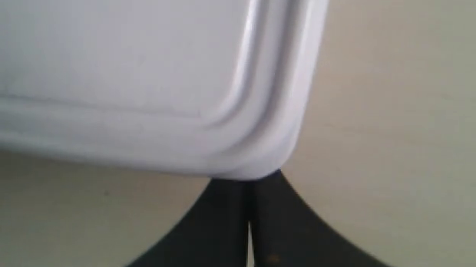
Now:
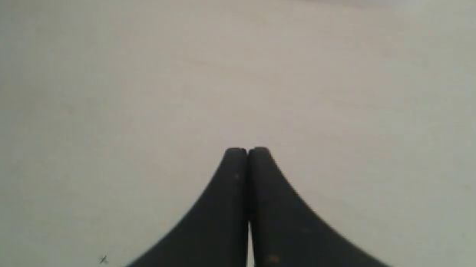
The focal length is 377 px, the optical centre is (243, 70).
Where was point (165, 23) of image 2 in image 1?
out of view
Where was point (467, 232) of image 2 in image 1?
out of view
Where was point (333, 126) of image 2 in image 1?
out of view
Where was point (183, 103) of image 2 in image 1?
out of view
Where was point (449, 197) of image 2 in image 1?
out of view
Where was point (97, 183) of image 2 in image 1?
out of view
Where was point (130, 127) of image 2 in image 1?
out of view
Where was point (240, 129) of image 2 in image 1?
out of view
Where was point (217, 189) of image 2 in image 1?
on the gripper
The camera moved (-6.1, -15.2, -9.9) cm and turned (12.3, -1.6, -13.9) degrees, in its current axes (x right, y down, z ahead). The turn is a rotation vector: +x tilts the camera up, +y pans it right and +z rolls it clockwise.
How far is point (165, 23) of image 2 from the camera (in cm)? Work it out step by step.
Same point in image 1: out of view, so can't triangulate
Depth by eye: about 34.2 cm
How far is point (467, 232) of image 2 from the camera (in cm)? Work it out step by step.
Same point in image 1: out of view, so can't triangulate
Depth by eye: about 25.2 cm
